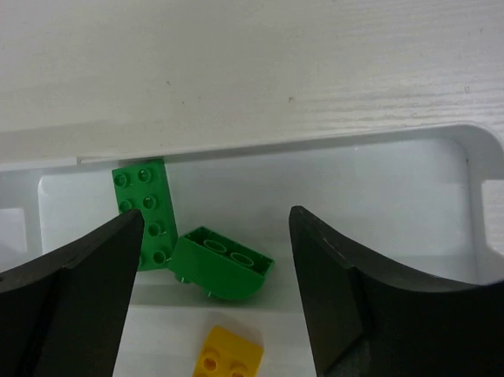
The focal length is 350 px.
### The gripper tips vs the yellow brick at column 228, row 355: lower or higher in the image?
higher

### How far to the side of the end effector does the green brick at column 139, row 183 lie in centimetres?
4 cm to the left

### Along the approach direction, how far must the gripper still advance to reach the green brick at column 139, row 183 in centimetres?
4 cm

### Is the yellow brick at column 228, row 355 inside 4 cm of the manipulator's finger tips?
nope

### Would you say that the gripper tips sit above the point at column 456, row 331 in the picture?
yep

